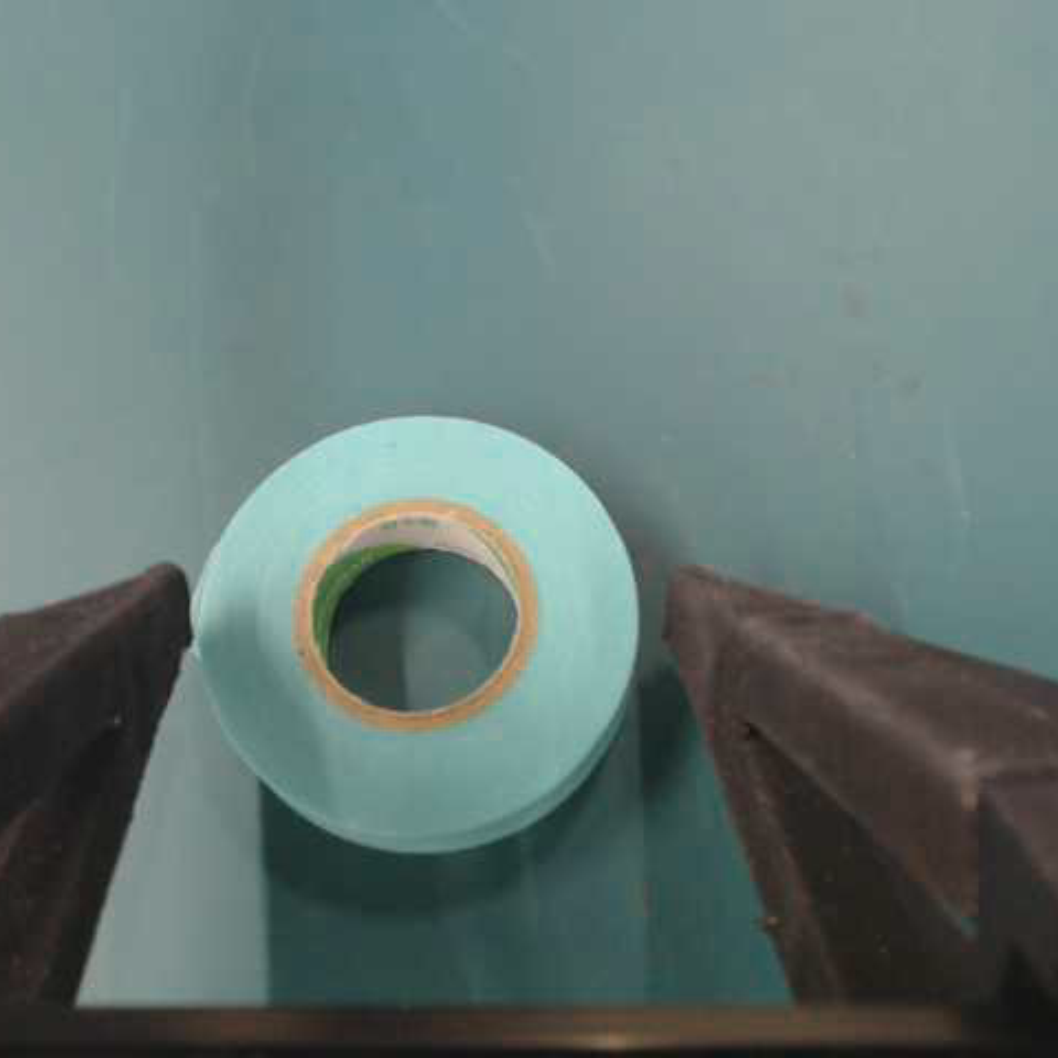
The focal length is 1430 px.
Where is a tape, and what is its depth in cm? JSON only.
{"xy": [452, 776], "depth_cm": 16.6}
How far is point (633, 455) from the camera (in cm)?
18.6
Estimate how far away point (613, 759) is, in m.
0.173
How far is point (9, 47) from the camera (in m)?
0.226
